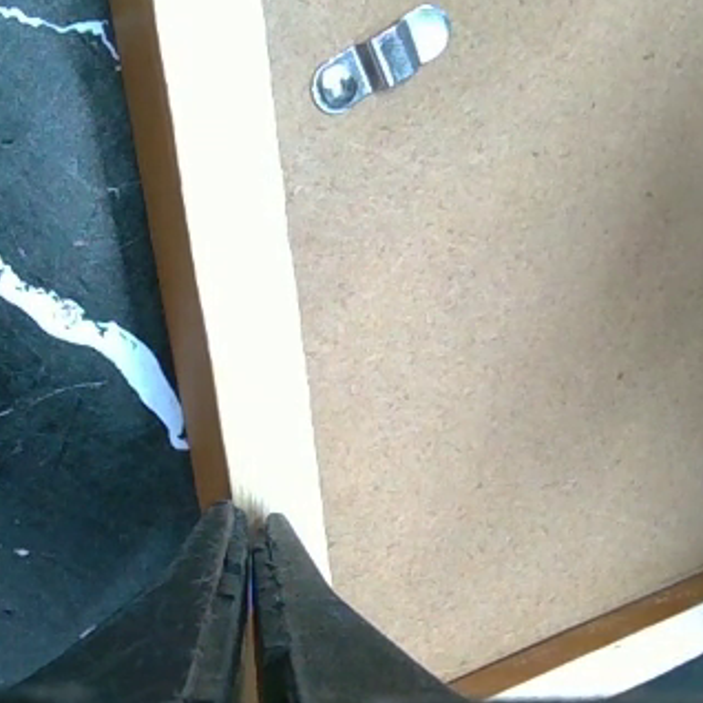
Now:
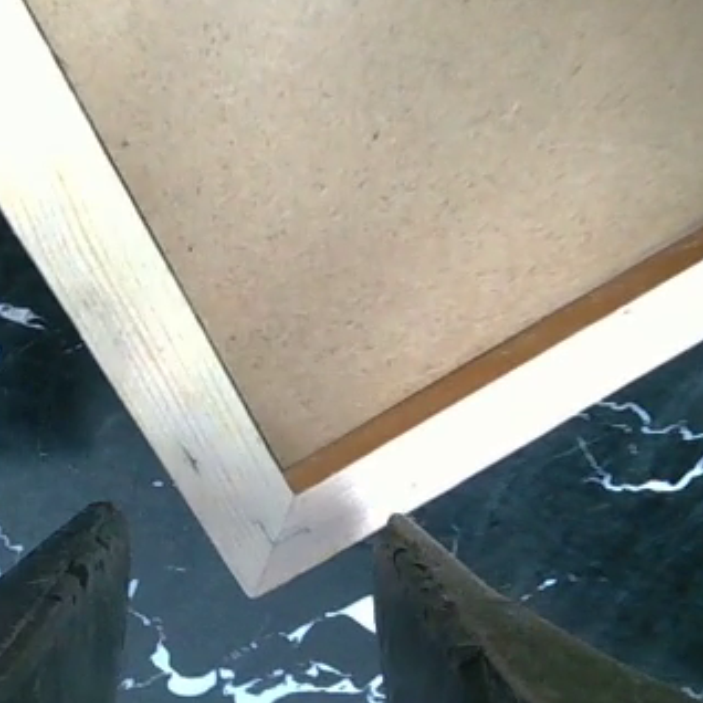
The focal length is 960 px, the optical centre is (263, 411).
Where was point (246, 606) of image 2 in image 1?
out of view
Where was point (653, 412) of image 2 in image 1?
out of view
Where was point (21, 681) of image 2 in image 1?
on the gripper
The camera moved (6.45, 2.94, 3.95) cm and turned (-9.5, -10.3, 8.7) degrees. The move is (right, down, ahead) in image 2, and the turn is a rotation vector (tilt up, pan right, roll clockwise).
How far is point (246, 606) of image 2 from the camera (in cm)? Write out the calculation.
In image 1: out of view, so can't triangulate
Estimated depth ≈ 18.6 cm
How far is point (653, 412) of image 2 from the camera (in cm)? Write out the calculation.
In image 1: out of view, so can't triangulate
Estimated depth ≈ 19.5 cm
